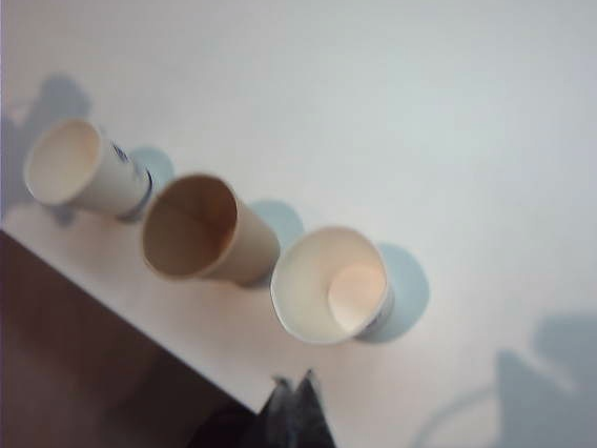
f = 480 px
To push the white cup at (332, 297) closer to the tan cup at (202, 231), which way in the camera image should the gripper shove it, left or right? left
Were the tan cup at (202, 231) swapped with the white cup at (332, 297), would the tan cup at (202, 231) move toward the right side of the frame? yes
